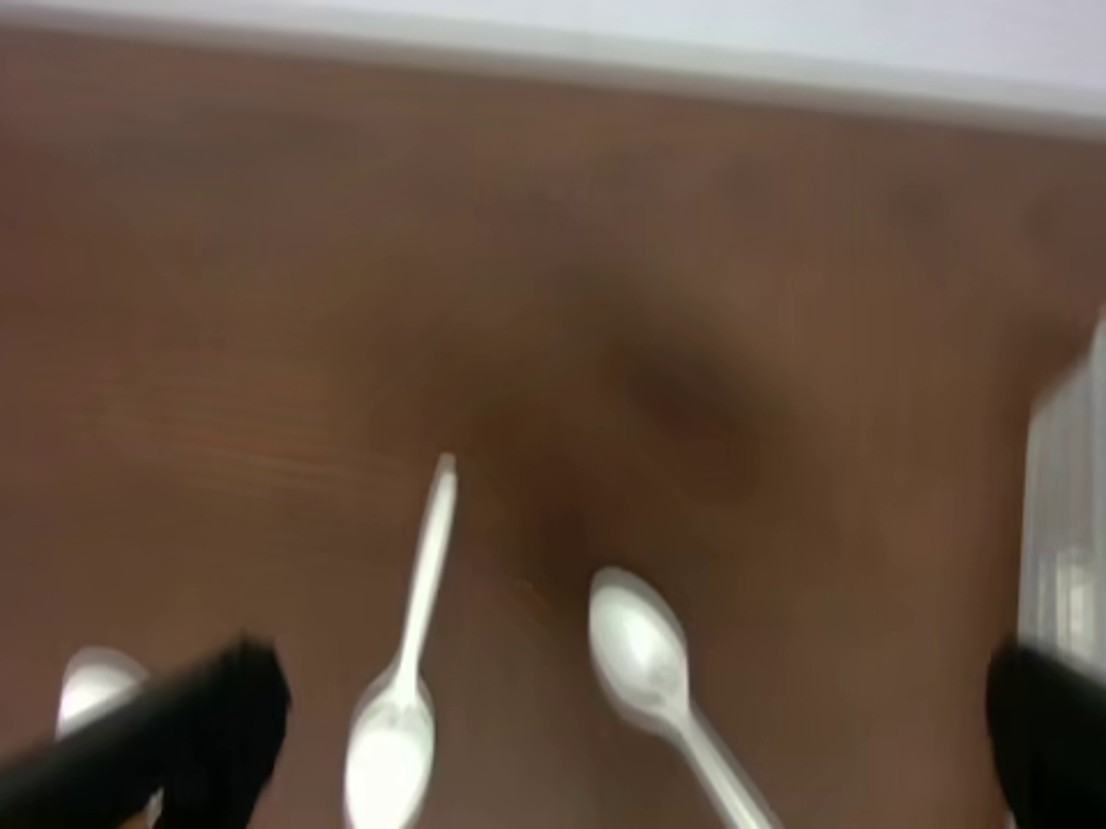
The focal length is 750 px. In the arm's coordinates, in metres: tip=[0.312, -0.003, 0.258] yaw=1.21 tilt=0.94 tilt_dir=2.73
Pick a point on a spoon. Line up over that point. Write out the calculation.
Spoon: at (639, 655)
Where the gripper would land: (581, 768)
Error right in the image ≈ 0.026 m
Error up in the image ≈ 0.048 m
Image right, in the arm's axes = (cos(yaw), sin(yaw)) = (cos(1.21), sin(1.21)) = (0.353, 0.936)
Image up, in the arm's axes = (-sin(yaw), cos(yaw)) = (-0.936, 0.353)
Move = error right * image right + error up * image up = 0.026 * (0.353, 0.936) + 0.048 * (-0.936, 0.353) = (-0.036, 0.041) m
Target = tip + move = (0.312, -0.003) + (-0.036, 0.041) = (0.276, 0.038) m
Length of the move = sqrt((-0.036)^2 + 0.041^2) = 0.055 m
Lined up before moving (within 0.02 m)? 0.055 >= 0.02, so no
